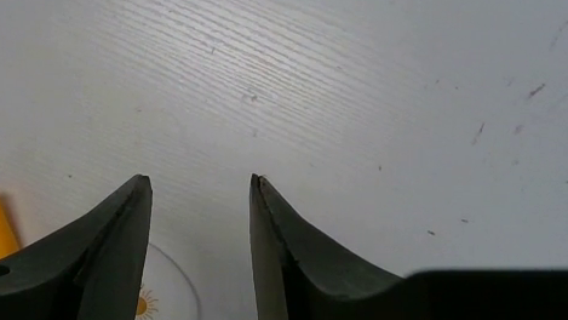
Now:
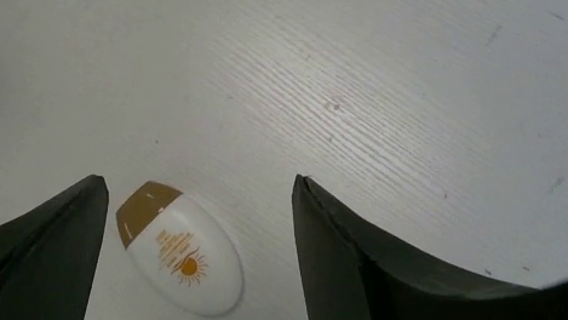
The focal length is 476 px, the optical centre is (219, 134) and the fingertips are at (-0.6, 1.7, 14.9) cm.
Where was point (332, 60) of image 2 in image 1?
[239, 48]
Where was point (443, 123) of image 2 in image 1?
[365, 94]
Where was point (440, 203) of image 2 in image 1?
[375, 176]
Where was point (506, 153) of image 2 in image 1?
[430, 112]
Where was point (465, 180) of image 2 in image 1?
[395, 148]
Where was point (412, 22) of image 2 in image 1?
out of view
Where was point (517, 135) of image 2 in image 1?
[437, 92]
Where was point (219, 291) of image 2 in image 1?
out of view
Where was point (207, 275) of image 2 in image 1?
[159, 309]
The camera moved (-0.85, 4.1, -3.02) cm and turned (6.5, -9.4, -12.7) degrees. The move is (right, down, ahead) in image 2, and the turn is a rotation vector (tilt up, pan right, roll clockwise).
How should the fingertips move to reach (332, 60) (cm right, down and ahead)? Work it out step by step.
Same point in image 1: (239, 48)
Lens distortion: small
Without the rotation = (239, 48) rotated by (-6.5, 9.4, 12.7) degrees = (330, 116)
Parallax in y = 116 - 60 = 56 px
Pixels from centre = 116 - 134 = -18 px
Depth = (focal length × move down - pixels from centre × move ahead) / parallax = (476 × 4.1 - (-18) × (-3.02)) / 56 = (1951.6 - 54.36) / 56 = 1897.24 / 56 = 33.9 cm
Right of the camera = (x - centre x) × depth / focal length = (332 - 219) × 33.9 / 476 = 8.0 cm
Down from the camera = (y - centre y) × depth / focal length = (60 - 134) × 33.9 / 476 = -5.3 cm
Offset = (right, down, depth) - fingertips = (8.0, -5.3, 33.9) - (-0.6, 1.7, 14.9) = (8.6, -7.0, 19.0) cm
Between the fingers? no
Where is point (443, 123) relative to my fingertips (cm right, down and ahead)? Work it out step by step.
Same point in image 1: (365, 94)
Lens distortion: small
Without the rotation = (365, 94) rotated by (-6.5, 9.4, 12.7) degrees = (455, 191)
Parallax in y = 191 - 123 = 68 px
Pixels from centre = 191 - 134 = 57 px
Depth = (focal length × move down - pixels from centre × move ahead) / parallax = (476 × 4.1 - 57 × (-3.02)) / 68 = (1951.6 - (-172.14)) / 68 = 2123.74 / 68 = 31.2 cm
Right of the camera = (x - centre x) × depth / focal length = (443 - 219) × 31.2 / 476 = 14.7 cm
Down from the camera = (y - centre y) × depth / focal length = (123 - 134) × 31.2 / 476 = -0.7 cm
Offset = (right, down, depth) - fingertips = (14.7, -0.7, 31.2) - (-0.6, 1.7, 14.9) = (15.3, -2.4, 16.3) cm
Between the fingers? no
